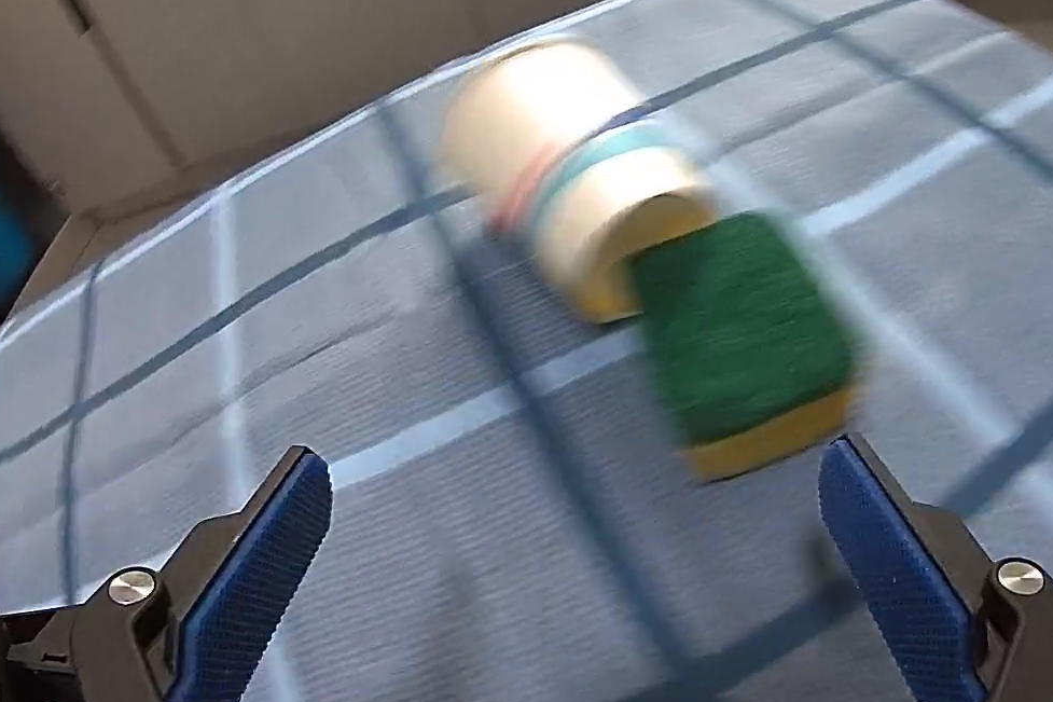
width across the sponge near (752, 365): 0.051 m
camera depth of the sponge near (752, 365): 0.161 m
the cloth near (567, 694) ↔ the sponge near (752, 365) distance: 0.095 m
